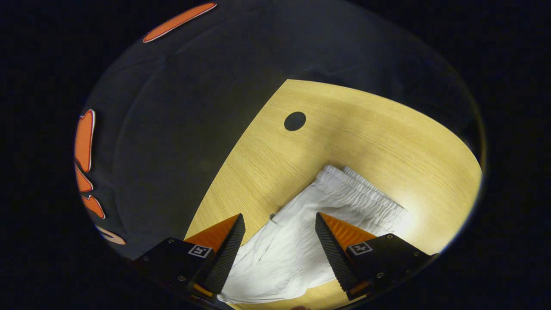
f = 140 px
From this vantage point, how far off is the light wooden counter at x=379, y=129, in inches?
8.0 inches

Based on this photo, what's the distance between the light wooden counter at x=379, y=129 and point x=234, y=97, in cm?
35.1 centimetres

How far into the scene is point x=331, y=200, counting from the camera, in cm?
20.1 centimetres

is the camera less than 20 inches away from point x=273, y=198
yep

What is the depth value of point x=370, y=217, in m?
0.155 metres

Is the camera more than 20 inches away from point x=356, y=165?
nope

